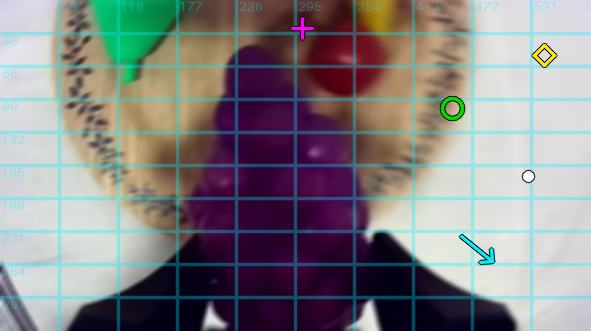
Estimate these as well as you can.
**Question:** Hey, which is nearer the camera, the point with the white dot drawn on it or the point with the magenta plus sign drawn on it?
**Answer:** the point with the magenta plus sign drawn on it

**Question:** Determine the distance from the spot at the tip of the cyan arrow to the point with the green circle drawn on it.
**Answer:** 6.3 inches

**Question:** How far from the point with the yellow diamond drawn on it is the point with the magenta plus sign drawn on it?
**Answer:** 8.4 inches

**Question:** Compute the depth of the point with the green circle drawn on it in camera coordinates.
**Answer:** 8.9 inches

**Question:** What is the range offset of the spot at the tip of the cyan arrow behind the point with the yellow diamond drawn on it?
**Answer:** 1.8 inches

